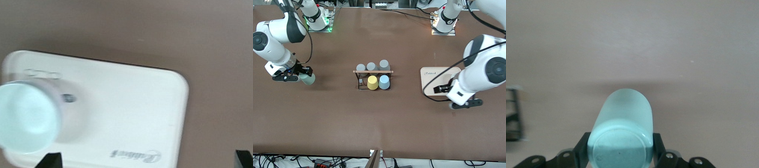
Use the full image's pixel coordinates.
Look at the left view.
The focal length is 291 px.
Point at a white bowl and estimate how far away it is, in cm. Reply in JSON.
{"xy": [20, 115], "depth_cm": 49.1}
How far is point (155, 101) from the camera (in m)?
0.495
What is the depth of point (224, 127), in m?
0.506
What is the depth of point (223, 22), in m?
0.463
